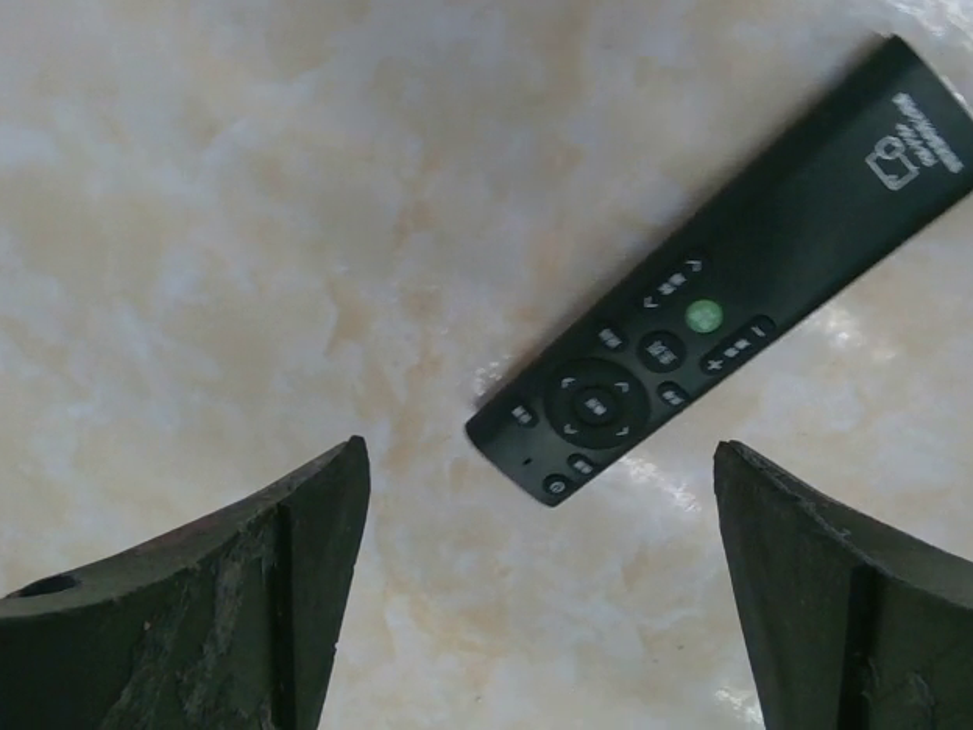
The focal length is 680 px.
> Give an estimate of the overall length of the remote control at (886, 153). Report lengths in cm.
15cm
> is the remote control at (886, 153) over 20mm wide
yes
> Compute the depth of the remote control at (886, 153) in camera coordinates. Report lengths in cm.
15cm
